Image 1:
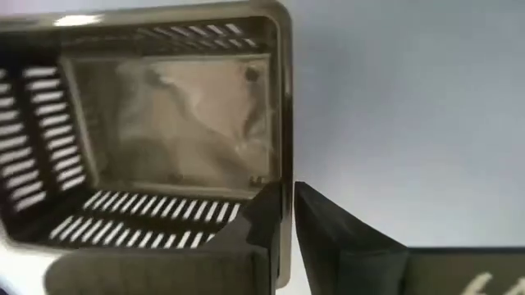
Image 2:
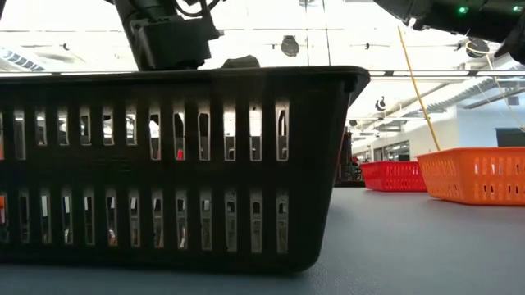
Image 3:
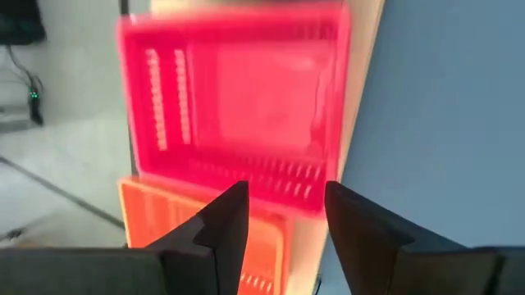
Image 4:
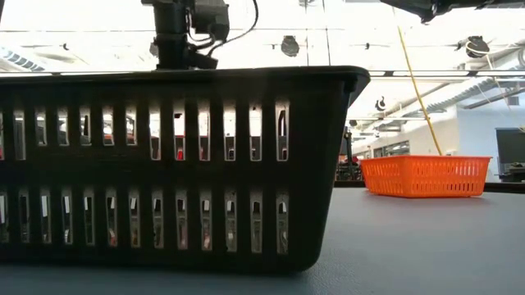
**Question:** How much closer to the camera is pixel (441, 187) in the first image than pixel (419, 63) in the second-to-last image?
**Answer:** 74 mm.

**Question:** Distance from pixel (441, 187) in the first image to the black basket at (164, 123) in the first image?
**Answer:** About 163 mm.

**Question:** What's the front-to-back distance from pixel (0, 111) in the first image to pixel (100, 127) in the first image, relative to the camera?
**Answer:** About 39 mm.

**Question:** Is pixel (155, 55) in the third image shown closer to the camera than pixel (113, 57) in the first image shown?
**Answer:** No.

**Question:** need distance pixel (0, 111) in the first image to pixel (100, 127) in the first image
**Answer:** About 51 mm.

